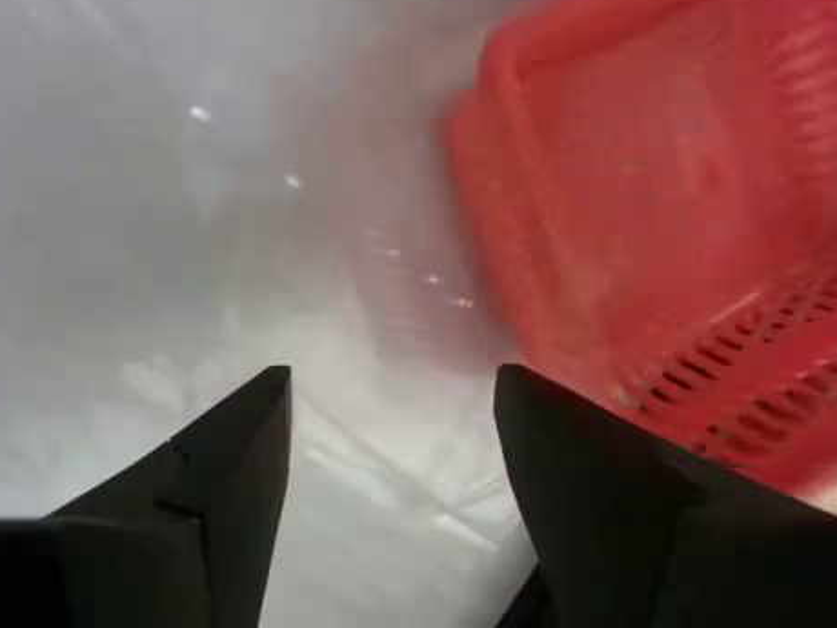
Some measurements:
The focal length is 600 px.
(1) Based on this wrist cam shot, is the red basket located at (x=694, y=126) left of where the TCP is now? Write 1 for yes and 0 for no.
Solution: 0
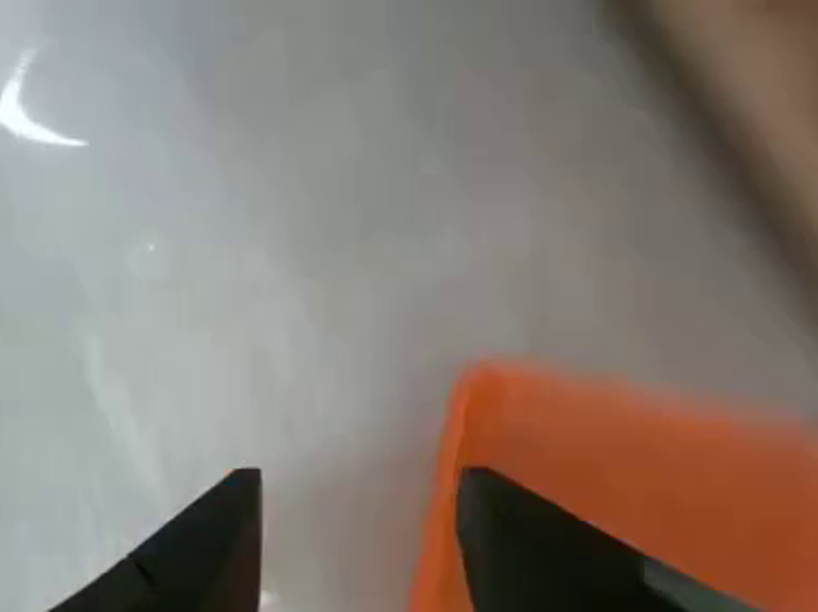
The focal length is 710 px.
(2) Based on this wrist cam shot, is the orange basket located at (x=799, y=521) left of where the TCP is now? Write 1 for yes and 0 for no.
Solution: 0
